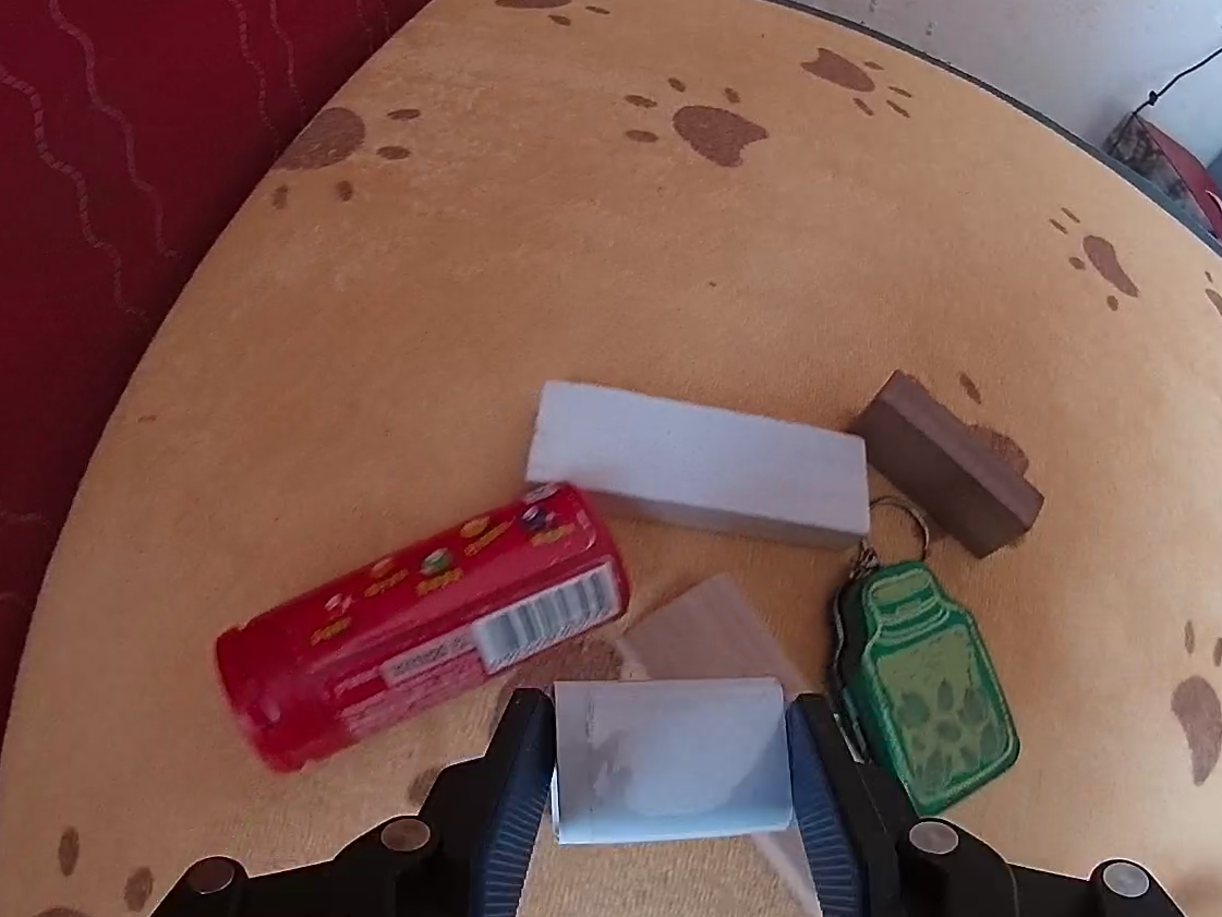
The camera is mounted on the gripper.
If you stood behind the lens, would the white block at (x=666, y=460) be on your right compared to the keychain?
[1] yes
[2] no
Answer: [2] no
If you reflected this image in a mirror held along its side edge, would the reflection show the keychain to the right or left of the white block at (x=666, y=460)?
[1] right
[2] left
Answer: [2] left
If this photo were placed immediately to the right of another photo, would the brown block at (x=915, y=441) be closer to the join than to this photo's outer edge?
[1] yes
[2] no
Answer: [2] no
